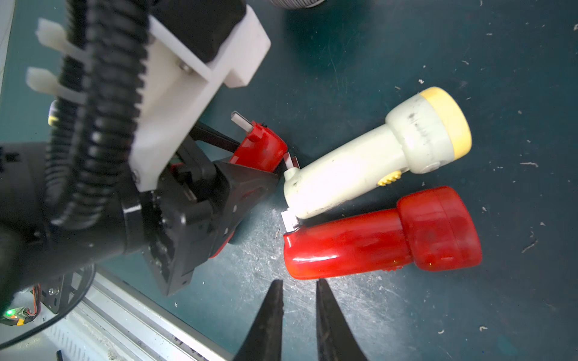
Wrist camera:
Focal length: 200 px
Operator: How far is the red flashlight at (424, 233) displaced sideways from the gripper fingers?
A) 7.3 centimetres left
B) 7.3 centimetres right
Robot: B
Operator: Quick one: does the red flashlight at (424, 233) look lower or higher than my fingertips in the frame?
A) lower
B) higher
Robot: B
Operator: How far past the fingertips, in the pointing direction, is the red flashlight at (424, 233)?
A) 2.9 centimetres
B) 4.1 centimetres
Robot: A
